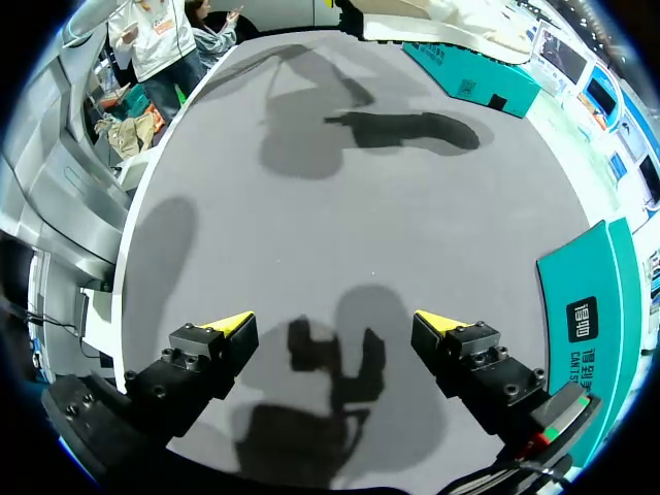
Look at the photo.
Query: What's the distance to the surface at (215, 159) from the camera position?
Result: about 28.7 centimeters
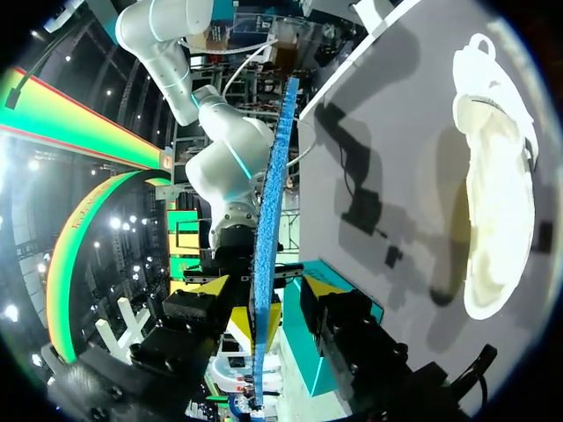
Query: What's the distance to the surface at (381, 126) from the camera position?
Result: about 32.0 centimeters
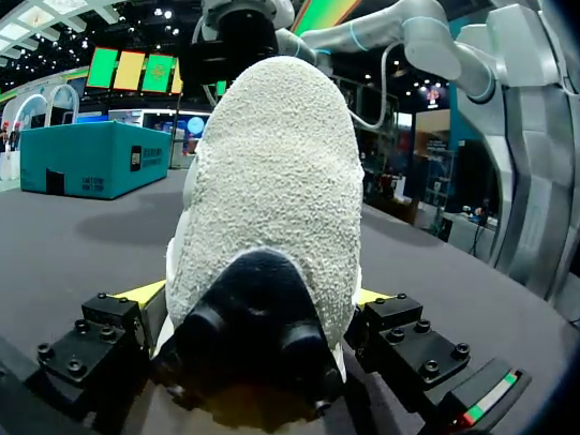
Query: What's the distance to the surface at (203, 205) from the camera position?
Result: about 6.6 centimeters
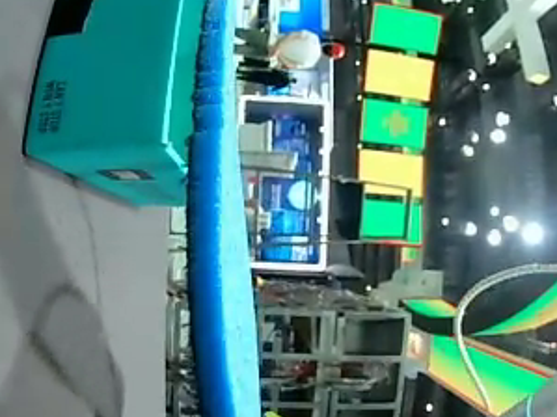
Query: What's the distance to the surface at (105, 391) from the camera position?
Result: about 48.9 centimeters
